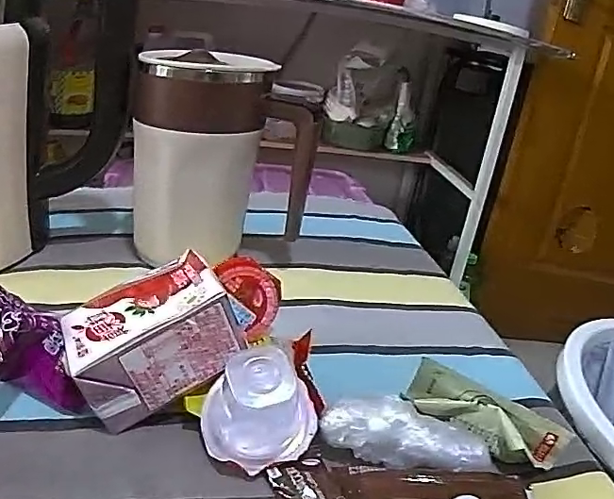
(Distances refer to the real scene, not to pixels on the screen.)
As the crow flies, the spot at (121, 385) to the spot at (16, 445) is 0.06 m.
As the crow flies, the spot at (323, 29) to the spot at (599, 233) is 0.84 m.
As the crow flies, the spot at (169, 383) to the spot at (435, 200) is 1.21 m.
The estimated depth of the spot at (599, 233) from the camera is 1.32 m.
Measured from the camera, the spot at (323, 29) is 1.36 m away.
From where the picture was taken, the spot at (169, 383) is about 0.23 m away.
